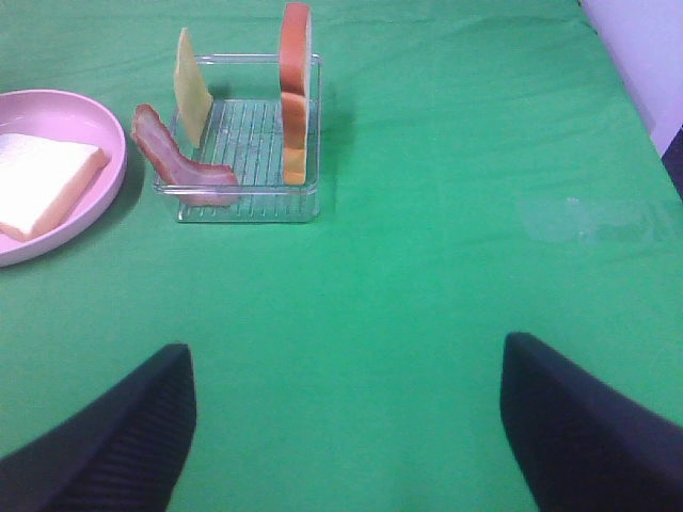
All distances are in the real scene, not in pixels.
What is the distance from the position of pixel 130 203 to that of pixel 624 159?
463 mm

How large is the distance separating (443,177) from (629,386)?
0.229 metres

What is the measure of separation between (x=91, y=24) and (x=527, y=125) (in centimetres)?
53.1

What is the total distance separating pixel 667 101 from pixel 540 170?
0.182m

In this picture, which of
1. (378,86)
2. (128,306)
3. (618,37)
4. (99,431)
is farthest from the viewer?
(618,37)

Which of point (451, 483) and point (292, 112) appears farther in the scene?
point (292, 112)

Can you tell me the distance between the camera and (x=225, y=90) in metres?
0.582

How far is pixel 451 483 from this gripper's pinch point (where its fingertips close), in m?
0.251

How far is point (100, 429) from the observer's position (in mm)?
82

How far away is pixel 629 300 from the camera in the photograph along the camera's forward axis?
1.362ft

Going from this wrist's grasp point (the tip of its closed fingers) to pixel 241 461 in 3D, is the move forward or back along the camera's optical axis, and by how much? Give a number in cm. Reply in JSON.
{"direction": "forward", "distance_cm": 21.8}

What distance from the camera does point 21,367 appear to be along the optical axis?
0.377m

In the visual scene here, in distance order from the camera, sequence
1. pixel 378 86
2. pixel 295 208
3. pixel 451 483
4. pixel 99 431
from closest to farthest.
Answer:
pixel 99 431, pixel 451 483, pixel 295 208, pixel 378 86

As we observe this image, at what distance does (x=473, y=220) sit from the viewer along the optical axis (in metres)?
0.466

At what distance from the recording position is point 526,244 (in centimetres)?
45.0

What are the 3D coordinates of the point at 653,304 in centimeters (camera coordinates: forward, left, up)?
(41.3, -23.9, -5.2)

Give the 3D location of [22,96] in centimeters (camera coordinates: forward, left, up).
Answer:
(52.5, 31.0, 13.7)

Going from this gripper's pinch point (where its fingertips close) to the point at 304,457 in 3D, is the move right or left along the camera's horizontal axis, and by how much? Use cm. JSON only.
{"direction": "left", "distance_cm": 2.4}

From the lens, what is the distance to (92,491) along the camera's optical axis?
2.88 inches

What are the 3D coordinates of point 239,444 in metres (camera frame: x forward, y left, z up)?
(0.345, 0.065, -0.133)

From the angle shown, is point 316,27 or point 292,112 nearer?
point 292,112

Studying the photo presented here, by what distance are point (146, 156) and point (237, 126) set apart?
0.138m

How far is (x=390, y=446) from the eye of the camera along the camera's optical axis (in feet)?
1.128

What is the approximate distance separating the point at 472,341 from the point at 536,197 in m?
0.166

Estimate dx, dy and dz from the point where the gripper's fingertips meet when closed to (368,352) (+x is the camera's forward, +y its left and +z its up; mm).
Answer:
(265, -19, -52)

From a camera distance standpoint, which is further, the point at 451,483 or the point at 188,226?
the point at 188,226

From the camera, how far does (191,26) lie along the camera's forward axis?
66.2 centimetres
